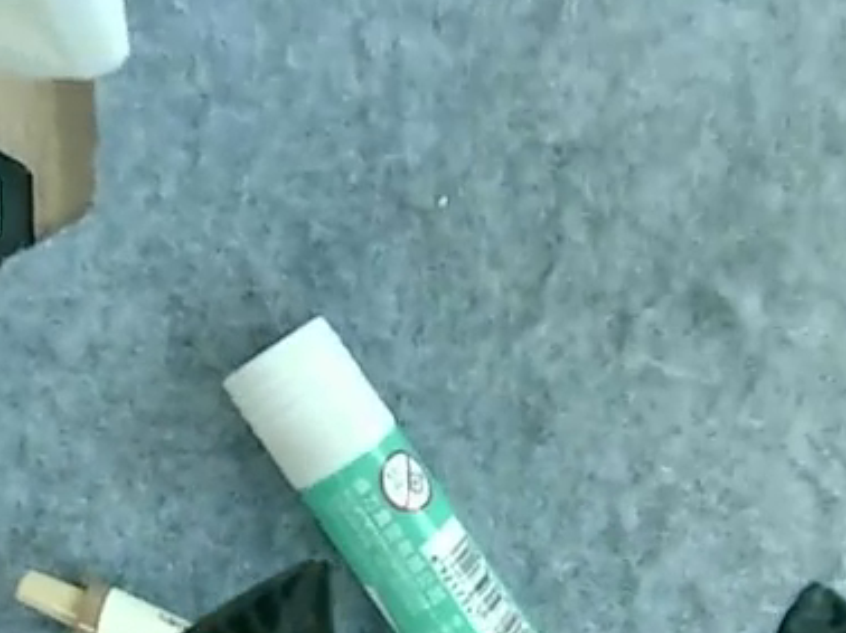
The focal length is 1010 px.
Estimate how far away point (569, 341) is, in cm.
18.0
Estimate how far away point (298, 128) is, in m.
0.17
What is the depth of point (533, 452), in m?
0.18
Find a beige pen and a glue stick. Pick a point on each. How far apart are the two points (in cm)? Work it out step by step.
Beige pen: at (121, 631), depth ≈ 15.8 cm
Glue stick: at (305, 397), depth ≈ 15.5 cm
Difference in the image plane ≈ 4.7 cm
Depth difference = 15.8 - 15.5 = 0.3 cm
Straight-line distance = sqrt(difference in the image plane^2 + depth difference^2) = sqrt(4.7^2 + 0.3^2) = 4.7 cm
